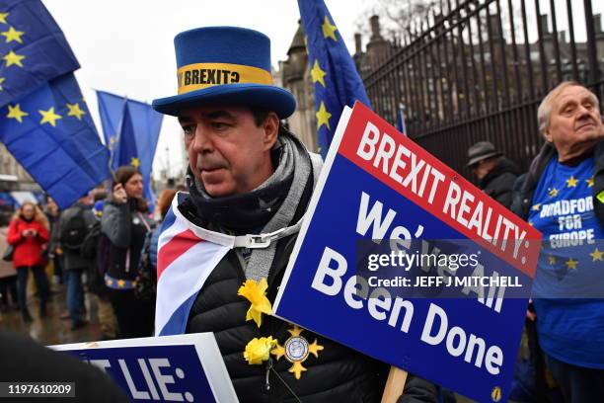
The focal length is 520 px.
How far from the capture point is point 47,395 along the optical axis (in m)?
0.54

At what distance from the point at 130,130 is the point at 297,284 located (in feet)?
17.6

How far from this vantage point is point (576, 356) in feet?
7.66

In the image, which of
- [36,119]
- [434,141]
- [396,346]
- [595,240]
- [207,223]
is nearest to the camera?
[396,346]

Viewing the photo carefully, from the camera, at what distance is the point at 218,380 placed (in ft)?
4.45

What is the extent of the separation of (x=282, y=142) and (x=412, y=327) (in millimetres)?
771

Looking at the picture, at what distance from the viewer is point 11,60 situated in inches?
166

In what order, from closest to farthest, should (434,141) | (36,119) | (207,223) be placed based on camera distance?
(207,223) < (36,119) < (434,141)

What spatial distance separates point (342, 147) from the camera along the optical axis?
55.9 inches

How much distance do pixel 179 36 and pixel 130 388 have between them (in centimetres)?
110

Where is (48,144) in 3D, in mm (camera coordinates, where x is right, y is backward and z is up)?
(-2192, -4531, 491)

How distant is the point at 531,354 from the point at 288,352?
200cm

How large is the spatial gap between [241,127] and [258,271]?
447mm

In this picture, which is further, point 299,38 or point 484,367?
point 299,38

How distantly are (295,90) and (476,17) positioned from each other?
36614mm

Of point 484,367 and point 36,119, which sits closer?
point 484,367

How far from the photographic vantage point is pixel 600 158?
2309mm

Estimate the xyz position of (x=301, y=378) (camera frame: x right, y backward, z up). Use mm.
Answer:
(-1, -1477, -500)

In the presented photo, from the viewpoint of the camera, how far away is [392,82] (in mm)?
7820

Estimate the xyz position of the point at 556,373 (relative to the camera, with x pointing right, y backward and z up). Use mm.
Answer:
(1225, -2521, -830)

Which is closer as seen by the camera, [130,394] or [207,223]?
[130,394]

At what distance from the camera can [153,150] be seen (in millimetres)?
7219

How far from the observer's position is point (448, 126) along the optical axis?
637 cm
